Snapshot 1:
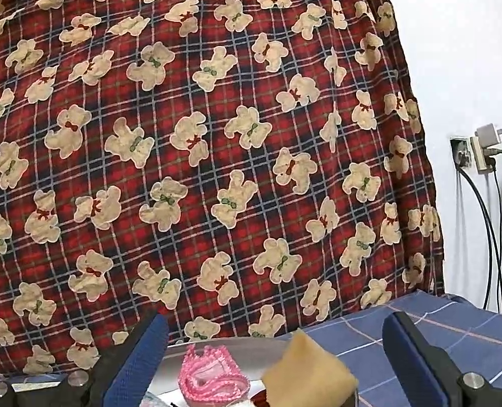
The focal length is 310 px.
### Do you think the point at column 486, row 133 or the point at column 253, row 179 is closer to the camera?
The point at column 253, row 179

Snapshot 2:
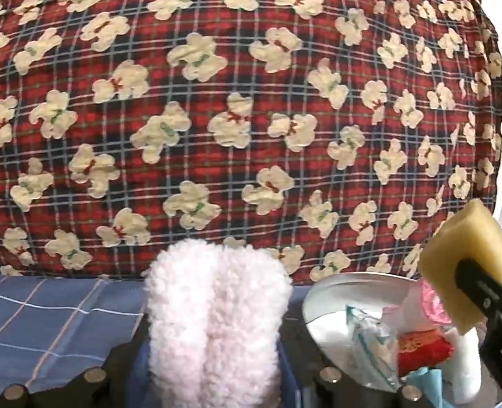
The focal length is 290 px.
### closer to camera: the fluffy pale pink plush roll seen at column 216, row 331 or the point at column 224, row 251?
The fluffy pale pink plush roll seen at column 216, row 331

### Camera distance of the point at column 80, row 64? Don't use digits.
Thirty centimetres

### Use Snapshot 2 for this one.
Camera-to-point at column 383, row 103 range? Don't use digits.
Forty-three centimetres

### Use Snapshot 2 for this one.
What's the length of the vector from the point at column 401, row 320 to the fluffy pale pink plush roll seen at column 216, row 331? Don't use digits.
Twenty-six centimetres

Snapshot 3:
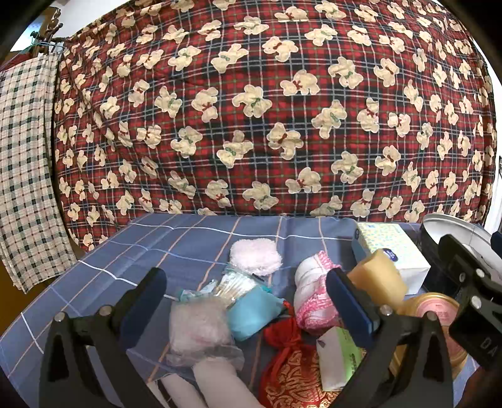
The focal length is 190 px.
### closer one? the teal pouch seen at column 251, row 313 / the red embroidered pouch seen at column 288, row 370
The red embroidered pouch

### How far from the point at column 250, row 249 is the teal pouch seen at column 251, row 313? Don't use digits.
Eleven centimetres

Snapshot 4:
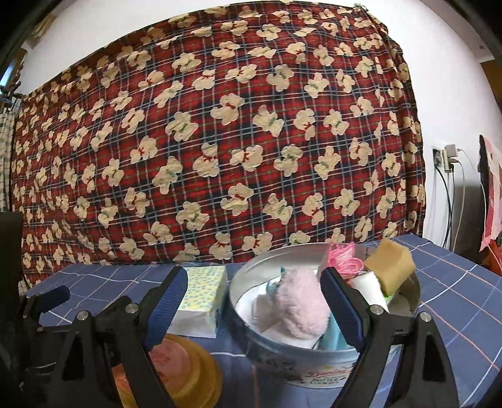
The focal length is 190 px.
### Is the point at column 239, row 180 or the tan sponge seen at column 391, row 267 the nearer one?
The tan sponge seen at column 391, row 267

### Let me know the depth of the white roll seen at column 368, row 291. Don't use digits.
Eighteen centimetres

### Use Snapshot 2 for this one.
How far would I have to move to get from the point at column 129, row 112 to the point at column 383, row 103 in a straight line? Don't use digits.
Forty centimetres

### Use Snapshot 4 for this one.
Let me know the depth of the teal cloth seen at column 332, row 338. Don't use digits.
Sixteen centimetres

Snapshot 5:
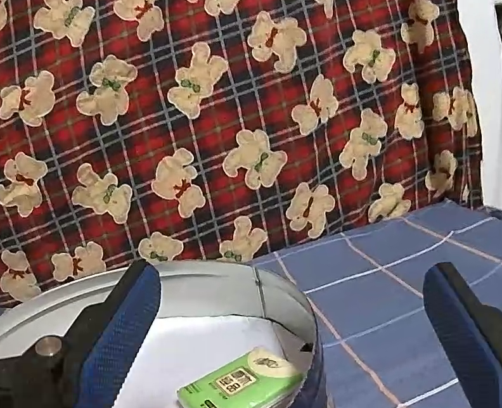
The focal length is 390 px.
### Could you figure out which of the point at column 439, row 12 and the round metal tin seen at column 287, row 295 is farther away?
The point at column 439, row 12

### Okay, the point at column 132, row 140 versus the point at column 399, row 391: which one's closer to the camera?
The point at column 399, row 391

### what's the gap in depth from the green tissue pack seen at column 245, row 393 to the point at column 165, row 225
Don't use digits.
Twenty-five centimetres

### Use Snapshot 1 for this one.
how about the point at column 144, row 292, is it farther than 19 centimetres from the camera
Yes

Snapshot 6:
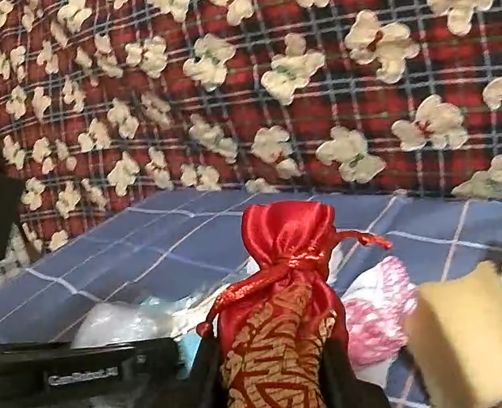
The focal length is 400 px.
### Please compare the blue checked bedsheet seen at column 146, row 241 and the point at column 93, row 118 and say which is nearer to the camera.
The blue checked bedsheet seen at column 146, row 241

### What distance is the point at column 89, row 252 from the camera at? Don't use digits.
Forty-six centimetres

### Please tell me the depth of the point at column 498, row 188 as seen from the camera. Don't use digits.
Thirty-seven centimetres

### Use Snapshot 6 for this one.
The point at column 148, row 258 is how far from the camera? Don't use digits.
Forty-one centimetres

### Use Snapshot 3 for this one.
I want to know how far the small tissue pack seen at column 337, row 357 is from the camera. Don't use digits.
Nine centimetres

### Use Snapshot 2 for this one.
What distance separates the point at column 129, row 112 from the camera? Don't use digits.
Thirty-three centimetres

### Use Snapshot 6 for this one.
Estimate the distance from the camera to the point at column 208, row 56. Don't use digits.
Forty-seven centimetres

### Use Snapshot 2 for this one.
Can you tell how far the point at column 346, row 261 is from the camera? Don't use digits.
Forty-eight centimetres

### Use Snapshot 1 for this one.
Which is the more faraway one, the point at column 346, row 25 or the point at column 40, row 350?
The point at column 346, row 25

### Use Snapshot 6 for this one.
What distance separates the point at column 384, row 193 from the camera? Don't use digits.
Forty-five centimetres

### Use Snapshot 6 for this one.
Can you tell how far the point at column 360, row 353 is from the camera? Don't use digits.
Seventeen centimetres

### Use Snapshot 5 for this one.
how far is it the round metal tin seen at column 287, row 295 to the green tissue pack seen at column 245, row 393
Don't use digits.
Ten centimetres

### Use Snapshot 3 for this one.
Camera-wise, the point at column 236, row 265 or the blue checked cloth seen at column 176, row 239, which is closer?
The point at column 236, row 265

